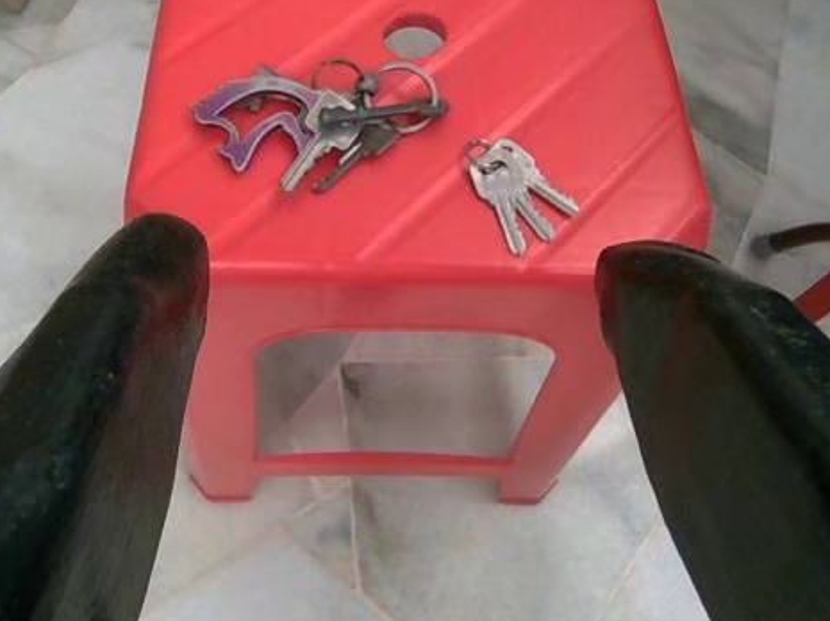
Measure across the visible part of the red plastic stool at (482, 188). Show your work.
Actual span ≈ 25.0 cm
Edge pixels: (129, 184), (704, 191)
Span in the image = √((704 − 129)² + (191 − 184)²) = 575 px
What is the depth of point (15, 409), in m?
0.059
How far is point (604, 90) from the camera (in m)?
0.341
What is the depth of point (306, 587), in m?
0.629
